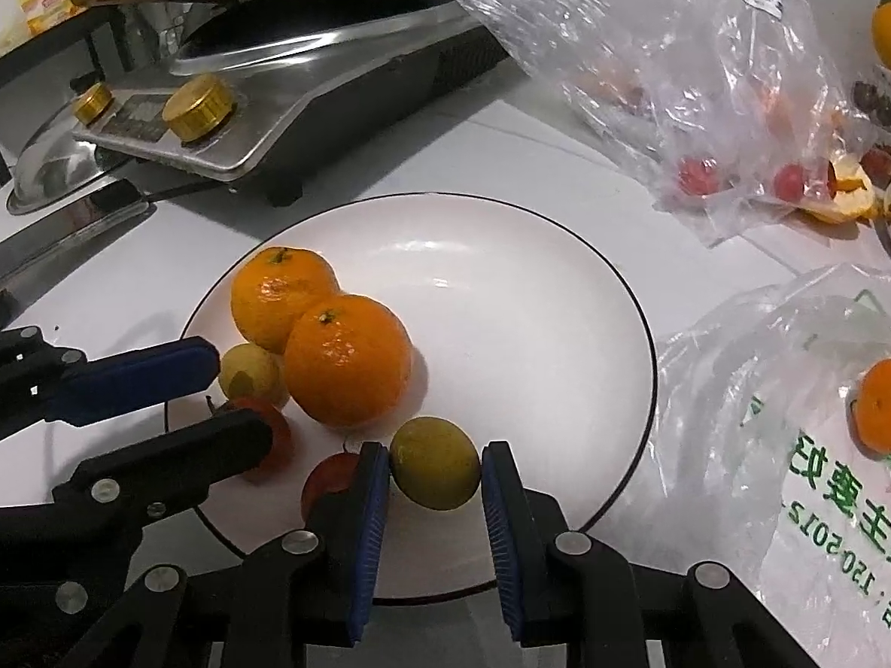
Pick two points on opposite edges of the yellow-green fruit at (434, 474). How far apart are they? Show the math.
Actual size: about 2.6 cm
Endpoints: (434, 417), (434, 511)
Apparent size = 511 - 417 = 94 px
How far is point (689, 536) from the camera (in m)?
0.124
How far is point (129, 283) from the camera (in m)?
0.245
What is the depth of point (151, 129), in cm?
24.5
